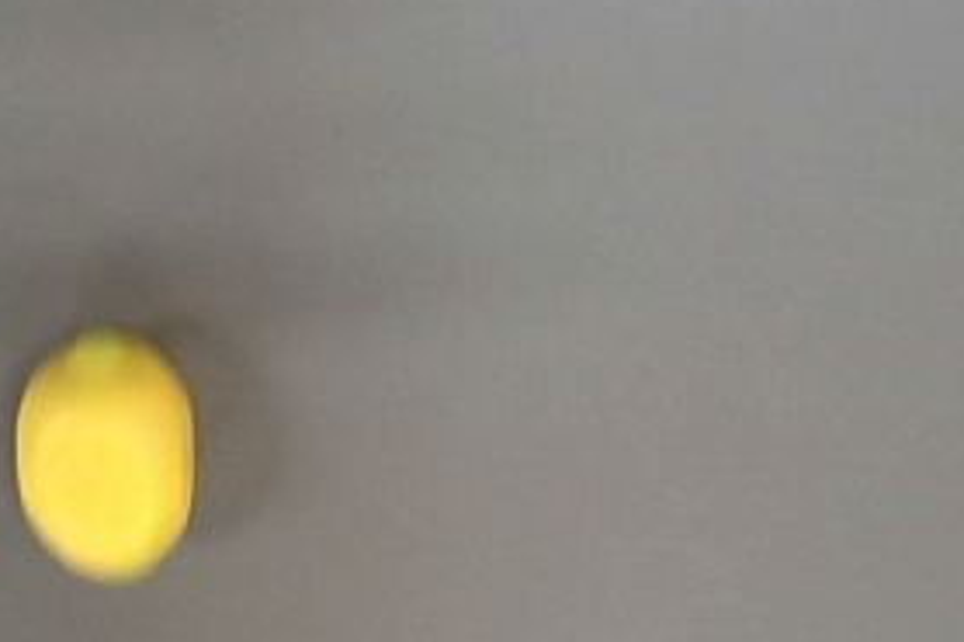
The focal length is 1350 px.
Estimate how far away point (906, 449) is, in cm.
52.8
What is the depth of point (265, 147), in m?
0.48
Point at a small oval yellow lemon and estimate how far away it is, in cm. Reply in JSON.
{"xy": [102, 438], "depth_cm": 45.1}
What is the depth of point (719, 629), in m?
0.55
